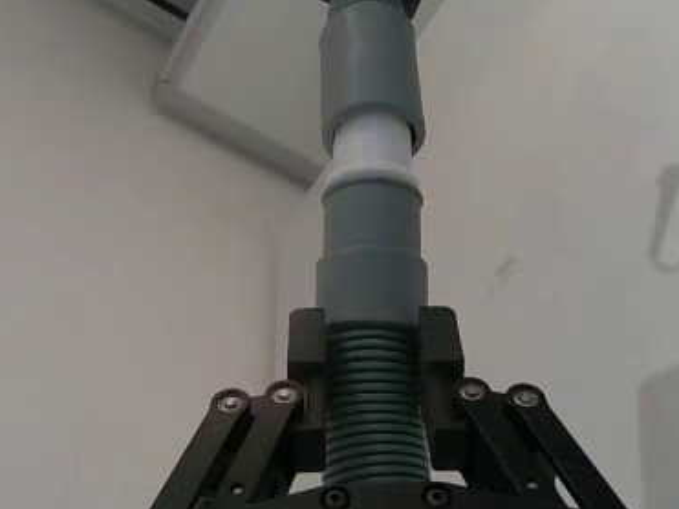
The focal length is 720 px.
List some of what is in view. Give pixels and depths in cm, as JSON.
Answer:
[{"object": "framed panel", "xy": [222, 85], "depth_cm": 155.7}]

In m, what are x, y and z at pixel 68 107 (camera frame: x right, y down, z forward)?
(-0.498, -0.271, 1.324)

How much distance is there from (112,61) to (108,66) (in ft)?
0.13

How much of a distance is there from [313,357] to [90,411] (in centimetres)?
64.7

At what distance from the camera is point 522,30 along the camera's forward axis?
711 millimetres

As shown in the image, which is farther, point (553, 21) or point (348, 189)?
point (553, 21)

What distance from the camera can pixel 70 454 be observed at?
0.67 m

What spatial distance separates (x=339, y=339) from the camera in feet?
0.56

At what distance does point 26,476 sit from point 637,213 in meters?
0.53

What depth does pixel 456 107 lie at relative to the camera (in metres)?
0.76

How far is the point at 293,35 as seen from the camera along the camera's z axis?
145.7 cm

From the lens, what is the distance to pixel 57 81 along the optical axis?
1.38 meters

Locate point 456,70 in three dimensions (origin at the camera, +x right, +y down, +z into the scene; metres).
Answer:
(0.132, -0.207, 0.808)

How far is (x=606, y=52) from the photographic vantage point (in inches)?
20.78

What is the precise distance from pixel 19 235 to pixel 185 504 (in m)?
0.95

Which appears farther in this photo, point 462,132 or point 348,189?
point 462,132

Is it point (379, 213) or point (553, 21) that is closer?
point (379, 213)

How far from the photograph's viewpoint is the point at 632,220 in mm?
416
